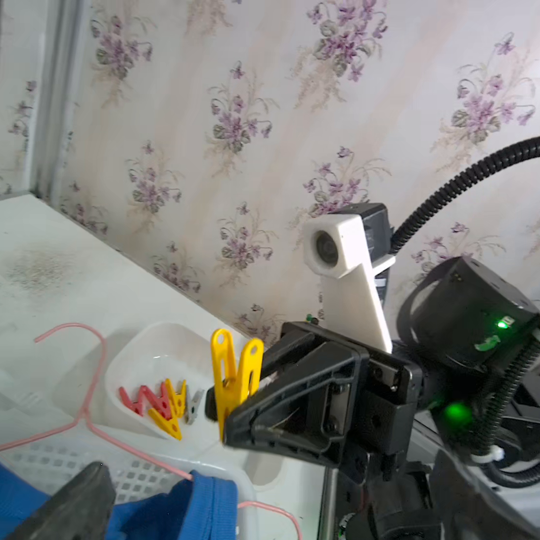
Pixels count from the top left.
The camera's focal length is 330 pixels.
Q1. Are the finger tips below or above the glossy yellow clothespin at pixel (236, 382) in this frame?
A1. below

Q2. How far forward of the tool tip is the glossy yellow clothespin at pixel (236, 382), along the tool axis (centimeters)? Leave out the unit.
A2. 6.3

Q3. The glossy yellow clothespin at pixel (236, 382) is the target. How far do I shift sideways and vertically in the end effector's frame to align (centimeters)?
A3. left: 1.9 and down: 2.3

